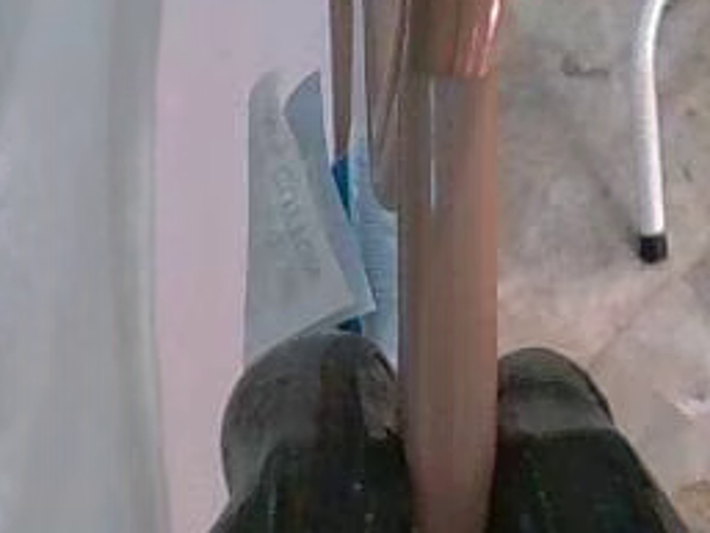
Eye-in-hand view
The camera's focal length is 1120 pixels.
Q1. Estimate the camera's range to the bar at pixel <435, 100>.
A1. approximately 6.7 centimetres

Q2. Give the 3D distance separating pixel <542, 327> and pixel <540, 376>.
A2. approximately 99.4 centimetres

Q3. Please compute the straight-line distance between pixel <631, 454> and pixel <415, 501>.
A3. approximately 1.4 centimetres

